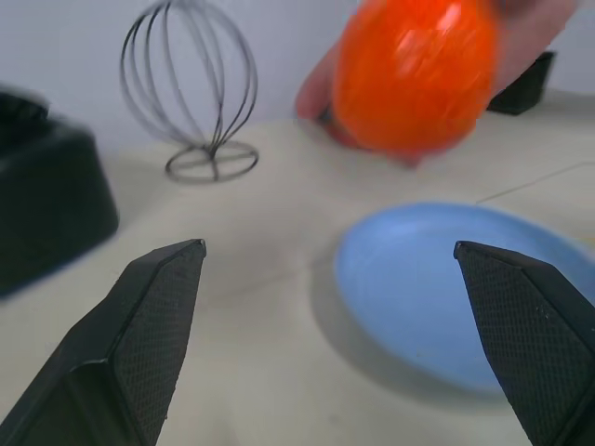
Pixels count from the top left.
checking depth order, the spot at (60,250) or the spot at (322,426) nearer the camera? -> The spot at (322,426) is closer.
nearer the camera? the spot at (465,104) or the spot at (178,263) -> Should be the spot at (178,263).
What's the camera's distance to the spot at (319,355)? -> Roughly 23.0 cm from the viewpoint.
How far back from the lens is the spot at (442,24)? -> 13.1 cm, roughly.
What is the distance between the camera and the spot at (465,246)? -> 9.8 cm from the camera.
